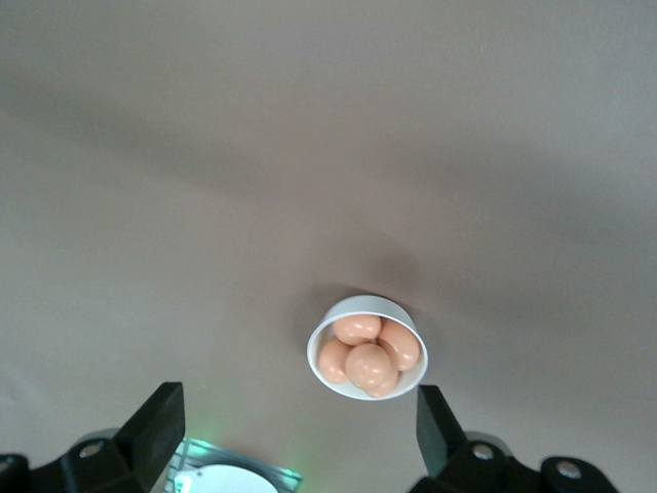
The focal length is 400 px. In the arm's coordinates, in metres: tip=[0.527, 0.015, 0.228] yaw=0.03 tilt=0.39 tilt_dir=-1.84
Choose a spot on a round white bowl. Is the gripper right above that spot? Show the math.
Round white bowl: at (329, 331)
Where the gripper would land: (345, 199)
Gap right in the image ~ -0.014 m
Gap up in the image ~ -0.140 m
Image right, in the arm's axes = (cos(yaw), sin(yaw)) = (cos(0.03), sin(0.03)) = (1.000, 0.030)
Image up, in the arm's axes = (-sin(yaw), cos(yaw)) = (-0.030, 1.000)
Move = gap right * image right + gap up * image up = -0.014 * (1.000, 0.030) + (-0.140) * (-0.030, 1.000) = (-0.010, -0.140) m
New position = tip + move = (0.527, 0.015) + (-0.010, -0.140) = (0.517, -0.125) m
Length of the move = sqrt((-0.010)**2 + (-0.140)**2) = 0.140 m
Lined up (within 0.02 m)? 0.140 >= 0.02, so no
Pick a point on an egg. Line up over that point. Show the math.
Egg: at (368, 362)
Where the gripper would land: (345, 199)
Gap right in the image ~ 0.027 m
Gap up in the image ~ -0.128 m
Image right, in the arm's axes = (cos(yaw), sin(yaw)) = (cos(0.03), sin(0.03)) = (1.000, 0.030)
Image up, in the arm's axes = (-sin(yaw), cos(yaw)) = (-0.030, 1.000)
Move = gap right * image right + gap up * image up = 0.027 * (1.000, 0.030) + (-0.128) * (-0.030, 1.000) = (0.031, -0.127) m
New position = tip + move = (0.527, 0.015) + (0.031, -0.127) = (0.558, -0.112) m
Length of the move = sqrt(0.031**2 + (-0.127)**2) = 0.131 m
Lined up before the move (within 0.02 m)? 0.131 >= 0.02, so no
